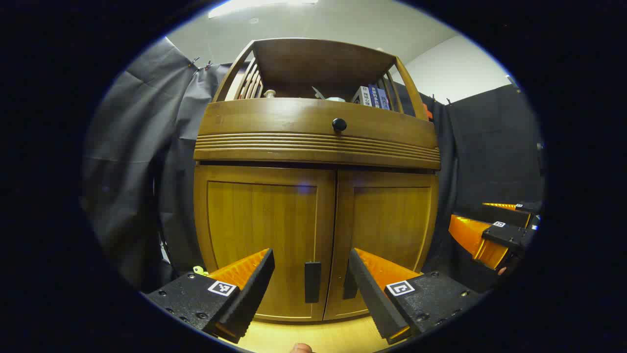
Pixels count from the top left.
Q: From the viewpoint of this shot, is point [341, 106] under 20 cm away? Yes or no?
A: no
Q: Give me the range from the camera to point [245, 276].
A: 8.5 cm
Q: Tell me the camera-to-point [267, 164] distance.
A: 26.2 cm
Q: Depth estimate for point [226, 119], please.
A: 25.1 cm
